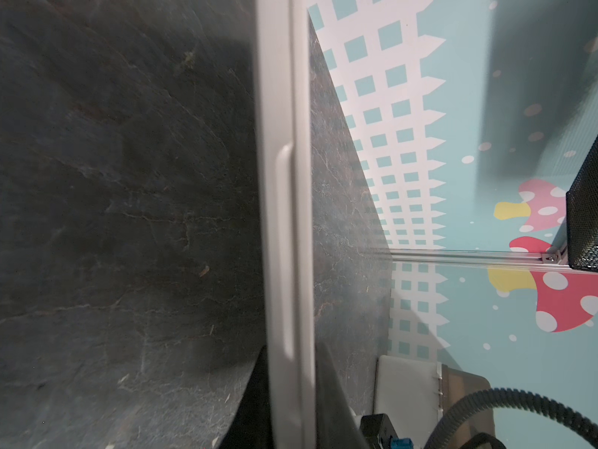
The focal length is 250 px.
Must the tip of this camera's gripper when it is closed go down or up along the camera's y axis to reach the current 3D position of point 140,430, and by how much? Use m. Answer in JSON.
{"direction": "down", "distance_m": 0.052}

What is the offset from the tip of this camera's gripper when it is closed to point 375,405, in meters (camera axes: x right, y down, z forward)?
(0.173, 0.332, 0.483)

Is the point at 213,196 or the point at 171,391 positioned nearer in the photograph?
the point at 171,391

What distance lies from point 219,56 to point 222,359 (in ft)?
0.687

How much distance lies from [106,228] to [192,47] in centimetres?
12.3

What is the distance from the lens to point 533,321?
0.673 m

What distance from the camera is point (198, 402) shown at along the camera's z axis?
0.163 metres

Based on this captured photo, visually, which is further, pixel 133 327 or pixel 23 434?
pixel 133 327

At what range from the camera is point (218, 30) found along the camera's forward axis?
0.603ft

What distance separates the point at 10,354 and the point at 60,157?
73 millimetres

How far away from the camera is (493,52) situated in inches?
14.00

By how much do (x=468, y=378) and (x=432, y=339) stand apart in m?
0.202

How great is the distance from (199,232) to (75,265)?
0.068 m

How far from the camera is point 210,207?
0.175 metres

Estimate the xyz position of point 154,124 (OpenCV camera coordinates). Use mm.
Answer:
(-82, -53, 139)

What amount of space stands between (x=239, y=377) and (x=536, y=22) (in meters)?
0.510

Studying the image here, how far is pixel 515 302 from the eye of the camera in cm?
70.9

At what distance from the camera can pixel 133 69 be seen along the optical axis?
13.0cm

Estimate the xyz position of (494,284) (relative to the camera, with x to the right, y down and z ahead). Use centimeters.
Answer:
(56.6, 16.3, 75.0)

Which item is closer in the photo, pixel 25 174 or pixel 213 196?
pixel 25 174

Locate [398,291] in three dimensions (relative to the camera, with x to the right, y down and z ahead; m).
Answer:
(0.331, 0.208, 0.852)

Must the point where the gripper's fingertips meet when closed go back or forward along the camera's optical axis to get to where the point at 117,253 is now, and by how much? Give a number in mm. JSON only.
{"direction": "forward", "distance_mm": 26}

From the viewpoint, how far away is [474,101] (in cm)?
41.7

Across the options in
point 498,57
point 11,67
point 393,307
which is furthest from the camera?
point 393,307

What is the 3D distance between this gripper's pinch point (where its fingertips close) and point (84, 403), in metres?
0.098

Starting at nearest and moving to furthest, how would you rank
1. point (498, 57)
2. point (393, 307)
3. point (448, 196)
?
1. point (498, 57)
2. point (448, 196)
3. point (393, 307)

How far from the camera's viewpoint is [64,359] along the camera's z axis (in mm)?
105
